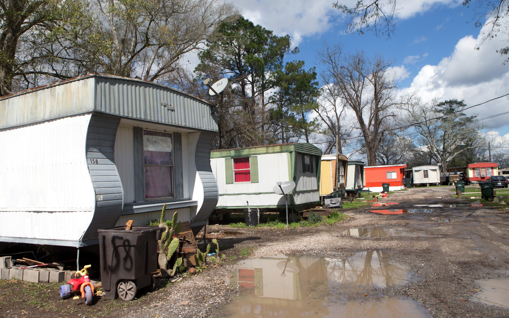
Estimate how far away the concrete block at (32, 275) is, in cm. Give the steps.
Edge pixels: (23, 275), (39, 275)
Real size ≈ 26.0 cm
Size in the image = 39 - 23 = 16 px
Focal length ≈ 330 px
Depth = focal length × real size / size in the image = 330 × 26.0 / 16 = 536.2 cm
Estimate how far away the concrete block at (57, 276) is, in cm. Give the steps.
Edge pixels: (49, 276), (64, 276)
Real size ≈ 23.8 cm
Size in the image = 64 - 49 = 15 px
Depth = focal length × real size / size in the image = 330 × 23.8 / 15 = 523.6 cm
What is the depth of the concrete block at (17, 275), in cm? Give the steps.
Edge pixels: (9, 274), (23, 274)
Real size ≈ 23.1 cm
Size in the image = 23 - 9 = 14 px
Depth = focal length × real size / size in the image = 330 × 23.1 / 14 = 544.5 cm
